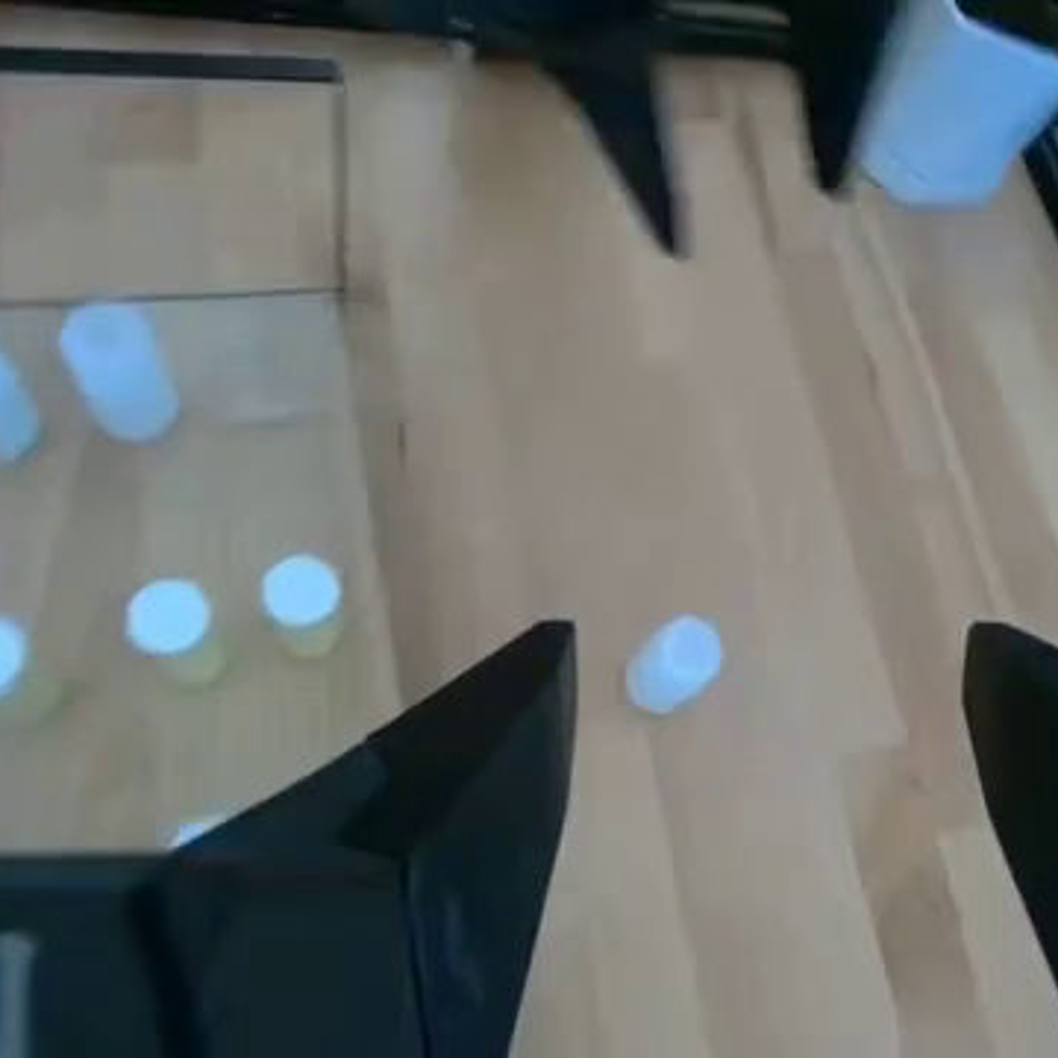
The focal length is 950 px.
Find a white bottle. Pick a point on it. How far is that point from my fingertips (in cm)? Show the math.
Where the fingertips would meet: pixel (760, 689), depth ≈ 10.9 cm
White bottle: pixel (107, 339), depth ≈ 36.2 cm
Forward = object depth - fingertip depth = 36.2 - 10.9 = 25.3 cm
Right of the fingertips ≈ -22.6 cm
Down from the fingertips ≈ -9.1 cm
Distance = √(forward² + right² + down²) = √(25.3² + (-22.6)² + (-9.1)²) = 35.1 cm
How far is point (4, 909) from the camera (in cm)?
3.4
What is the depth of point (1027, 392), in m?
0.633
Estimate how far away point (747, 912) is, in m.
0.447
